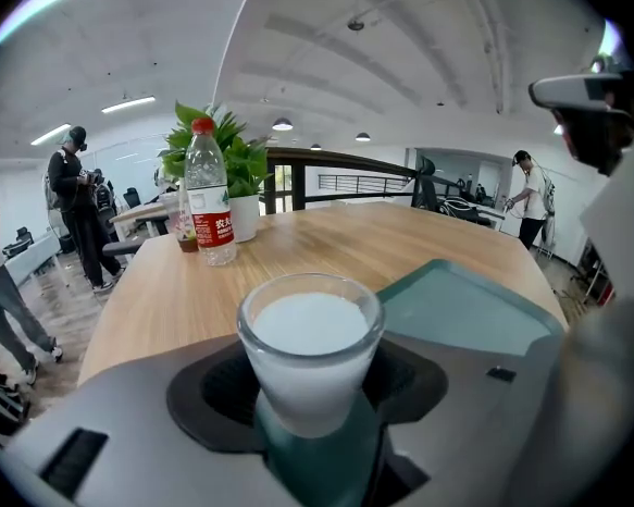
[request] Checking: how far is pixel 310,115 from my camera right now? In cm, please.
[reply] I'd say 503.8 centimeters.
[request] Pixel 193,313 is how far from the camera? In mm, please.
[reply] Around 158 millimeters.
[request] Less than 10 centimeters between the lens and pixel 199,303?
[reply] no
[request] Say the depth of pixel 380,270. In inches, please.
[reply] I'd estimate 10.4 inches.
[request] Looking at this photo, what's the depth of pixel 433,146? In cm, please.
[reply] It's roughly 404.7 centimeters from the lens.
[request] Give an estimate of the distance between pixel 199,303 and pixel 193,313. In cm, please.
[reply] Somewhere around 2.0 centimeters.
